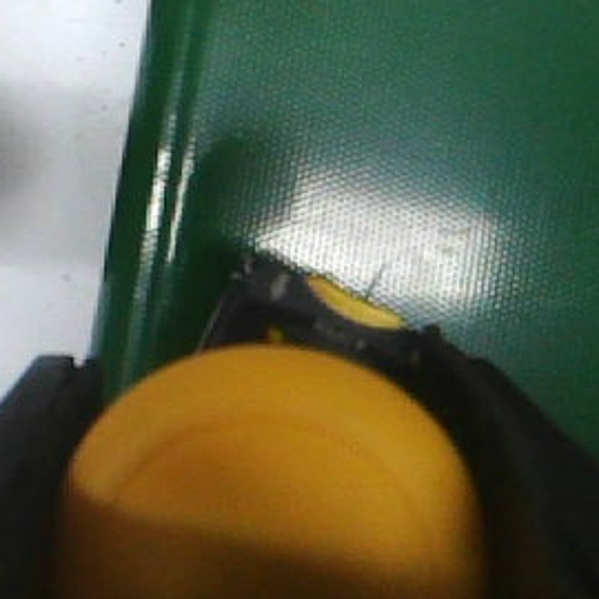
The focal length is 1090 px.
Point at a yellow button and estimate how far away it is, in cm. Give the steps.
Position in the image: (271, 562)
Opposite edges: (56, 553), (484, 553)
Size in the image = 484 − 56 = 428 px
Real size ≈ 3.7 cm
Depth = focal length × real size ÷ size in the image = 1090 × 3.7 ÷ 428 = 9.4 cm
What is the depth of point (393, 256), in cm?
16.9
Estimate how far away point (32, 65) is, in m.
0.236
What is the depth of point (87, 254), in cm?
23.6
